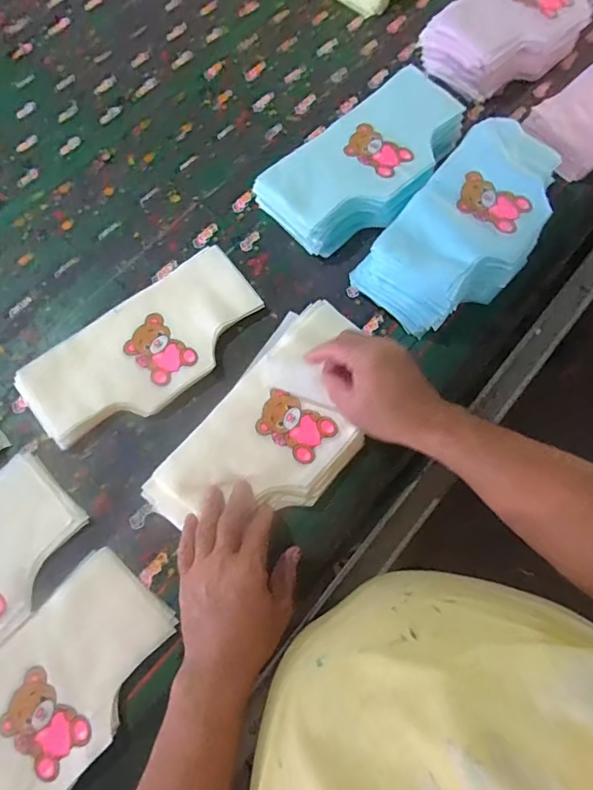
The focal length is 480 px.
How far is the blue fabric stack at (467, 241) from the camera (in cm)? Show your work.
Edge pixels: (545, 145), (396, 321)
Actual span ≈ 28.9 cm
Span in the image = √((545 - 396)² + (321 - 145)²) = 231 px
Depth = focal length × actual span / span in the image = 480 × 28.9 / 231 = 60.1 cm
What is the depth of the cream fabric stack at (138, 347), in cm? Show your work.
Edge pixels: (37, 421), (250, 284)
Actual span ≈ 30.3 cm
Span in the image = √((250 - 37)² + (421 - 284)²) = 253 px
Depth = focal length × actual span / span in the image = 480 × 30.3 / 253 = 57.5 cm
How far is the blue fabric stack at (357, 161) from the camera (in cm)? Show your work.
Edge pixels: (284, 230), (458, 101)
Actual span ≈ 29.0 cm
Span in the image = √((458 - 284)² + (230 - 101)²) = 217 px
Depth = focal length × actual span / span in the image = 480 × 29.0 / 217 = 64.1 cm
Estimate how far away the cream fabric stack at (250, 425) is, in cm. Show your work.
Edge pixels: (353, 323), (178, 529)
Actual span ≈ 30.4 cm
Span in the image = √((353 - 178)² + (529 - 323)²) = 270 px
Depth = focal length × actual span / span in the image = 480 × 30.4 / 270 = 54.0 cm
